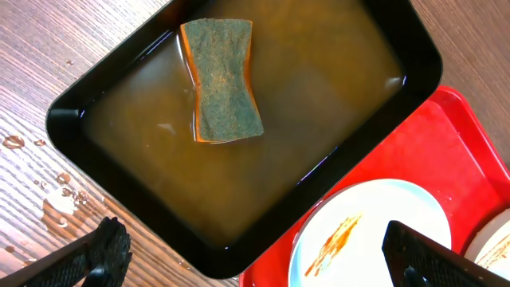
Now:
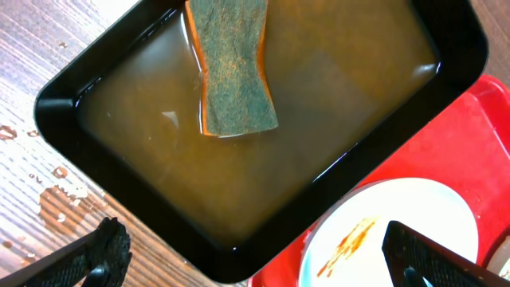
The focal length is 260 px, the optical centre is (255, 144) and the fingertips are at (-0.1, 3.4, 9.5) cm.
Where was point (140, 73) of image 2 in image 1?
[140, 87]
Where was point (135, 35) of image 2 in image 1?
[136, 53]
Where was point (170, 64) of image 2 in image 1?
[167, 79]
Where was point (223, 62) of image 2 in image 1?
[214, 77]
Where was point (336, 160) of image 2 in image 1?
[319, 163]
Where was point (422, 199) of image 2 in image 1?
[399, 199]
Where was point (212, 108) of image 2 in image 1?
[204, 117]
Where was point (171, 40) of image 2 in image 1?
[167, 58]
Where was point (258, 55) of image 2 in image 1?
[245, 70]
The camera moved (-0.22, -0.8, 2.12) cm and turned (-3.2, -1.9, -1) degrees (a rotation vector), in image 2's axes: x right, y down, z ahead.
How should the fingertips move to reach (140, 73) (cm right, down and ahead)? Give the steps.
Match in image 1: (140, 87)
Lens distortion: small, but the point shifts too little to triangulate reliably
Depth ~ 18.6 cm
Right of the camera = (x - centre x) * depth / focal length = (140 - 255) * 18.6 / 260 = -8.2 cm
Down from the camera = (y - centre y) * depth / focal length = (73 - 144) * 18.6 / 260 = -5.1 cm
Offset = (right, down, depth) - fingertips = (-8.2, -5.1, 18.6) - (-0.1, 3.4, 9.5) = (-8.1, -8.5, 9.1) cm
Would the fingertips close on that exact spot? no
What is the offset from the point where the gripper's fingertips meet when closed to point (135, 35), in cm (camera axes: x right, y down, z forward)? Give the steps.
Match in image 1: (136, 53)
Lens distortion: small, but the point shifts too little to triangulate reliably
Depth ~ 17.4 cm
Right of the camera = (x - centre x) * depth / focal length = (135 - 255) * 17.4 / 260 = -8.0 cm
Down from the camera = (y - centre y) * depth / focal length = (35 - 144) * 17.4 / 260 = -7.3 cm
Offset = (right, down, depth) - fingertips = (-8.0, -7.3, 17.4) - (-0.1, 3.4, 9.5) = (-7.9, -10.7, 7.9) cm
Would the fingertips close on that exact spot? no
